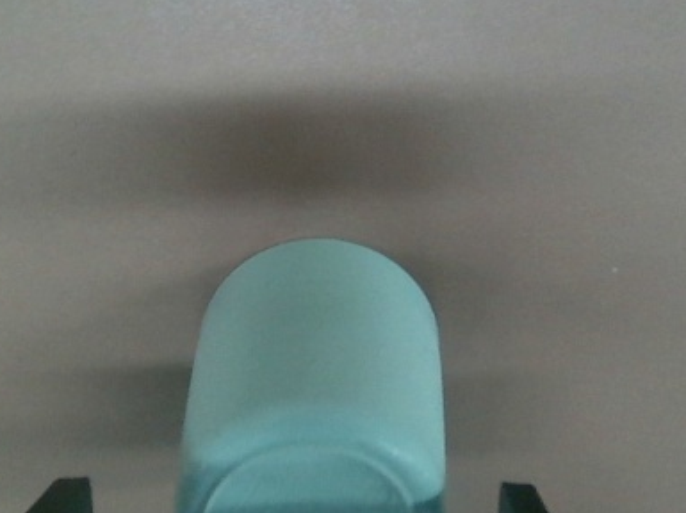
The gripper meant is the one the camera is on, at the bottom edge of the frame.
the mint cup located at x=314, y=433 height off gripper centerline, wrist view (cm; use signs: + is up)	2.7
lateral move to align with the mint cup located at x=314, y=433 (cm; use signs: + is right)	0.4
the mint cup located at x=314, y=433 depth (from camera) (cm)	13.4
